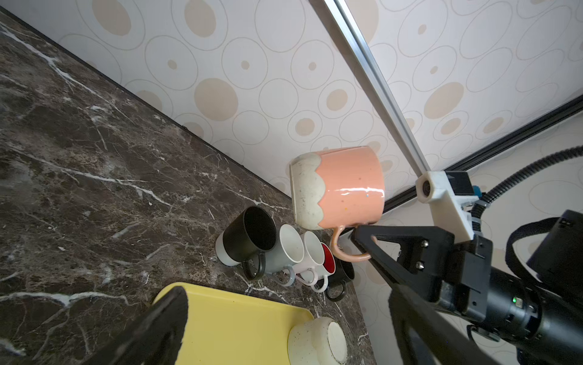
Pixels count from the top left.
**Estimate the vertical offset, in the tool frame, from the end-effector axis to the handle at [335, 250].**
The gripper should go 7.2 centimeters down.

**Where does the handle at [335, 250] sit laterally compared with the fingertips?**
It's 5.2 centimeters right.

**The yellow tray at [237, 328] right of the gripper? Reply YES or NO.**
NO.

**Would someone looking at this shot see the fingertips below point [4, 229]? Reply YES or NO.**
YES.

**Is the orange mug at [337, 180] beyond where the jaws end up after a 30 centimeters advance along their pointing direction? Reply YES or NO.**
NO.

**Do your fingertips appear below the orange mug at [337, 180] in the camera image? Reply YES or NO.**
YES.

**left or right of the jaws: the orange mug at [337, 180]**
Hmm, right.

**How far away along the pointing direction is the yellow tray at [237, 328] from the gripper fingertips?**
About 15.6 centimeters along the axis.

